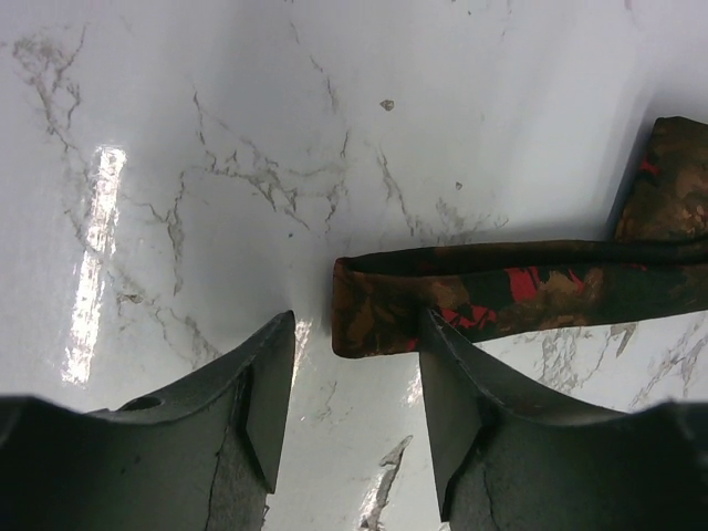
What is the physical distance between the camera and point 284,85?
12.7 centimetres

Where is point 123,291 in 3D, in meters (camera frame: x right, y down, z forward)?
(-0.072, 0.007, 0.131)

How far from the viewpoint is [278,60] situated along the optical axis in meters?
0.124

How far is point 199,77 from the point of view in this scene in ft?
0.391

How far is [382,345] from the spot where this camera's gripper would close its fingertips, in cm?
1.2

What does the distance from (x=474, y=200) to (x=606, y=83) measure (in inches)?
2.72

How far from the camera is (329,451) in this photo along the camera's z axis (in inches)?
7.02

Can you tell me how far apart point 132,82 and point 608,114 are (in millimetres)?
169

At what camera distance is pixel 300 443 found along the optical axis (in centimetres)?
17.2

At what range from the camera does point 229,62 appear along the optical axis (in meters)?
0.120

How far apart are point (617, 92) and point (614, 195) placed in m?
0.042

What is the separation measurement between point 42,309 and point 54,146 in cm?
4.7

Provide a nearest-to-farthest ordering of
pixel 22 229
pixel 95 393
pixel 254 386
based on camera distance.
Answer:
pixel 254 386
pixel 22 229
pixel 95 393

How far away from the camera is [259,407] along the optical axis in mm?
97

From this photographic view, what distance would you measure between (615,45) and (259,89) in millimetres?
133

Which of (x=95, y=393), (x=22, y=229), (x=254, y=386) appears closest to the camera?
(x=254, y=386)

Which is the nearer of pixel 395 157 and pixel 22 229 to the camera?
pixel 22 229

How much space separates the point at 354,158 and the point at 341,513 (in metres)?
0.155

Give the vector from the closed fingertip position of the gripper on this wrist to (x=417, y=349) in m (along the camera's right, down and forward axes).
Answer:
(0.021, 0.009, 0.000)

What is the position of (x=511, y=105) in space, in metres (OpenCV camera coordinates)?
(0.054, -0.058, 0.154)

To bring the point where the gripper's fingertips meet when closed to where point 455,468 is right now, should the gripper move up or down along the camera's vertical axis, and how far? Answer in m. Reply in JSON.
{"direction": "down", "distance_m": 0.025}

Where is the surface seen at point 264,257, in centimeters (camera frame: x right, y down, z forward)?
(-3.1, -0.3, 14.2)

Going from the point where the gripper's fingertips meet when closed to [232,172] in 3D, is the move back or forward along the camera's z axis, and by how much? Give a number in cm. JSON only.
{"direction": "back", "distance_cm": 1.9}

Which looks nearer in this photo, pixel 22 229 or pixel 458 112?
pixel 22 229

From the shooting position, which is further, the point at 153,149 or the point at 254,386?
the point at 153,149

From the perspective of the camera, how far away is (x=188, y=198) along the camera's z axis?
0.128 metres

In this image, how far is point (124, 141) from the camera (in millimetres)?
118
